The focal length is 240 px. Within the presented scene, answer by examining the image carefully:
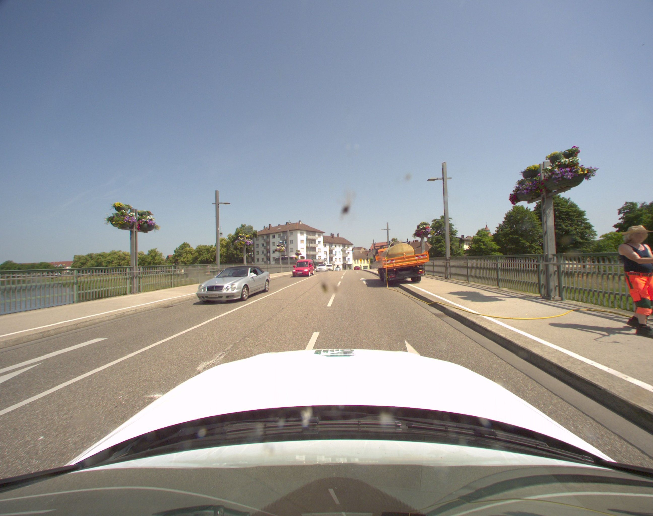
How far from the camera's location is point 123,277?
11.1m

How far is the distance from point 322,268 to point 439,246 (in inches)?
1170

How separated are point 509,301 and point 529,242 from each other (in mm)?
61761

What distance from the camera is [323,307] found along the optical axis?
7.67m

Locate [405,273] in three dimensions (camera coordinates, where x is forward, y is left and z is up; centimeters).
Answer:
(1296, -393, -91)

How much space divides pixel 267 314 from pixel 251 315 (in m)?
0.48

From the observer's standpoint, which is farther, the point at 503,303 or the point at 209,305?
the point at 209,305

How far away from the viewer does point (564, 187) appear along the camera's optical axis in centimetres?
657

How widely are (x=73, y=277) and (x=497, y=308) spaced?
46.0 ft

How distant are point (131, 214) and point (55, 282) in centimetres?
400

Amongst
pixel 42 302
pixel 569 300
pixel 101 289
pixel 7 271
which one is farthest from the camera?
pixel 101 289

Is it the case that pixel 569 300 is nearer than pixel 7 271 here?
Yes

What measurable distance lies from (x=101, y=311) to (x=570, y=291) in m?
13.6

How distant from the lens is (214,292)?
9.43 m

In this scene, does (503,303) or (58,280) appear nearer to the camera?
(503,303)

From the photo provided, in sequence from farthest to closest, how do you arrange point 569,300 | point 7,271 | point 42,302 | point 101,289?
point 101,289 → point 42,302 → point 7,271 → point 569,300

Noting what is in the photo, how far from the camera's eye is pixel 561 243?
178 feet

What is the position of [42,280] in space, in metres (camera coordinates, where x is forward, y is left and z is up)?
(8.12, 9.59, -0.79)

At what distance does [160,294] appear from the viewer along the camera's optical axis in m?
11.4

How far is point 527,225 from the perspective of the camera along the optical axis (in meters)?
56.4

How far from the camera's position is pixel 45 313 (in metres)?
7.49

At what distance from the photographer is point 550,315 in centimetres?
523

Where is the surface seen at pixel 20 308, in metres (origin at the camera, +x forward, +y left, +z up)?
(7.50, 9.54, -1.57)
